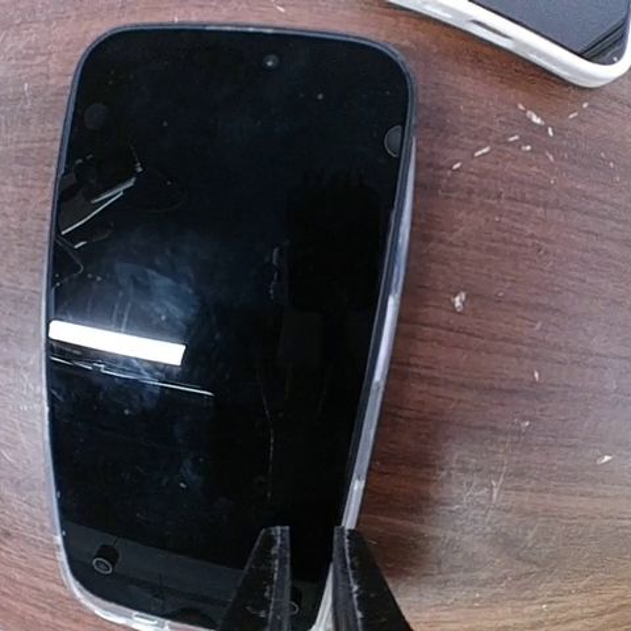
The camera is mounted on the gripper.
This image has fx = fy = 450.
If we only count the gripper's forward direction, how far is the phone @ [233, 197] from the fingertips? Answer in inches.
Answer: 1.2 inches
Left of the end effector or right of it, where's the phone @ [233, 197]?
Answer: left
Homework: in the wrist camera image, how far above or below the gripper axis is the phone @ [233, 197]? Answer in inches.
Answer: 2.9 inches up
